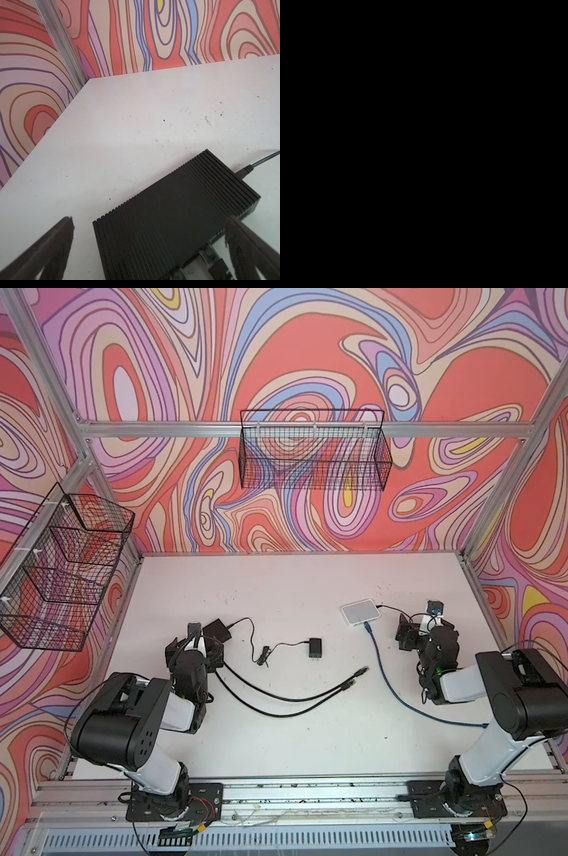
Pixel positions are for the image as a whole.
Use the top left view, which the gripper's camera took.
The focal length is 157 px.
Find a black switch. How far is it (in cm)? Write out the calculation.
Position in the image: (178, 205)
Endpoints: (103, 267), (241, 178)
Apparent size = √((241 - 103)² + (267 - 178)²) = 164 px
Real size ≈ 13.9 cm
Depth = focal length · real size / apparent size = 157 · 13.9 / 164 = 13.3 cm
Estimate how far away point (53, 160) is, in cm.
25.7
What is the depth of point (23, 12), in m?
0.34
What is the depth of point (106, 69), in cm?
47.7
